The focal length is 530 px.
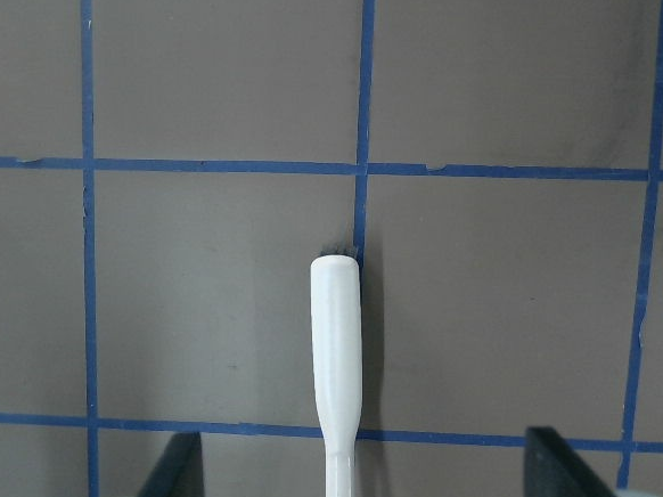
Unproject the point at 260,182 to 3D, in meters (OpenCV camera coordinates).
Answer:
(-0.062, -0.057, 0.457)

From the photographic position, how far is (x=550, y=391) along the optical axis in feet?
1.535

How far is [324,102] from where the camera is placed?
0.447 m

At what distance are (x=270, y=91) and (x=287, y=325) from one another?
204mm

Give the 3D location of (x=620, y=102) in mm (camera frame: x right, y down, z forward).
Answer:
(240, -122, 438)

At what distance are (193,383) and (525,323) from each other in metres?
0.303

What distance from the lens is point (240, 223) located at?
0.463 meters

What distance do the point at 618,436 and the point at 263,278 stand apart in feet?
1.131

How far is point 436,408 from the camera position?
0.474 meters

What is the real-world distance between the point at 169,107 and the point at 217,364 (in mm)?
231

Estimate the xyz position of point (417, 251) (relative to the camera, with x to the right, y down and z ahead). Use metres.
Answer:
(0.075, 0.002, 0.459)

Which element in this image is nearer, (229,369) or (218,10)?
(218,10)

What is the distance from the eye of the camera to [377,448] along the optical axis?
0.480 metres

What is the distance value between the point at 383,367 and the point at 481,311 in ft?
0.326

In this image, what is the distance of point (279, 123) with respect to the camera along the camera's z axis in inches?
17.73

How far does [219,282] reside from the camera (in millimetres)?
469

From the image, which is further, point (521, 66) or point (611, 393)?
point (611, 393)

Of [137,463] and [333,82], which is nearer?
[333,82]

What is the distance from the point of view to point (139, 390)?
0.485 m

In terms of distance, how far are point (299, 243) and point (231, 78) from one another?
15.2cm

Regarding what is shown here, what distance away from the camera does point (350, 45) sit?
440mm
